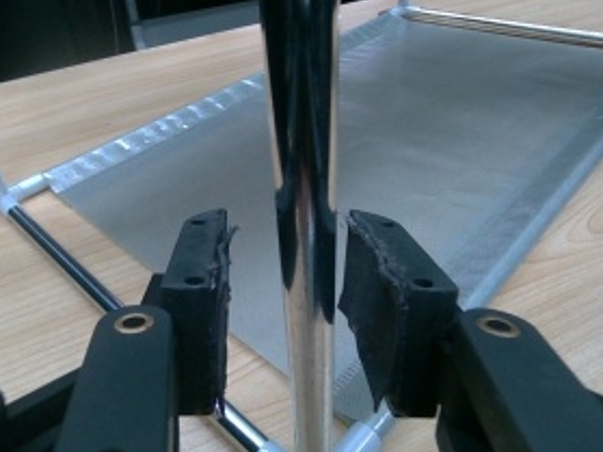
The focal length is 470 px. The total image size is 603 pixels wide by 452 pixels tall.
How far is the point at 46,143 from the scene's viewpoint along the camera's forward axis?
14.12 inches

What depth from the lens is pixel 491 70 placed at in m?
0.43

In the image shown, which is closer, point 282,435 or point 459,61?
point 282,435

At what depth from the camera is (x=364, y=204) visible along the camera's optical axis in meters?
0.28

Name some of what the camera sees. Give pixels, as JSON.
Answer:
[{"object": "shiny upright corner post", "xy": [303, 213]}]

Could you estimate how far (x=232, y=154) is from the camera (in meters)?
0.33

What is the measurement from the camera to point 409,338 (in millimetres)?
78

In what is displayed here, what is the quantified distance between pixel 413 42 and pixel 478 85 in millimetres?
121

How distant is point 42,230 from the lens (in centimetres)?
26.0

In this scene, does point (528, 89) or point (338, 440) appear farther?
point (528, 89)

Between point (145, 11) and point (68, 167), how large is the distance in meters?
1.60

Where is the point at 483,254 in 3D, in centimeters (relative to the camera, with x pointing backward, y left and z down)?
(-24.7, -8.9, 1.4)

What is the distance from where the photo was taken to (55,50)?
1.44 metres

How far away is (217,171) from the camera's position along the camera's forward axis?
31.5 centimetres

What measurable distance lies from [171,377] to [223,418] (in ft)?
0.41

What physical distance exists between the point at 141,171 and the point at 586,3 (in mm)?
541

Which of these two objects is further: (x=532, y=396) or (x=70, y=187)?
(x=70, y=187)

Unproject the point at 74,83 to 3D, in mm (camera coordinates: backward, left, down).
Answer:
(-462, 236, -149)
